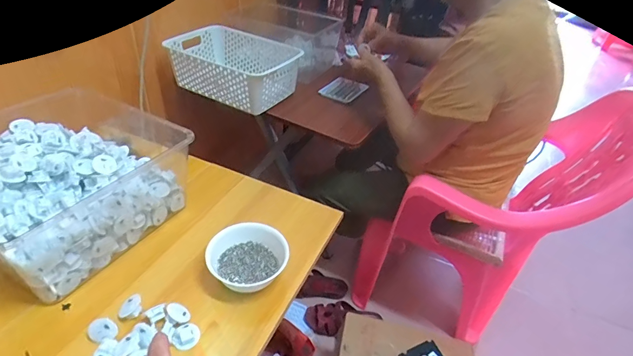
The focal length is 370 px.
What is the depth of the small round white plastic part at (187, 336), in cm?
47.2
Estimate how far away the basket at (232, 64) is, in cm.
94.8
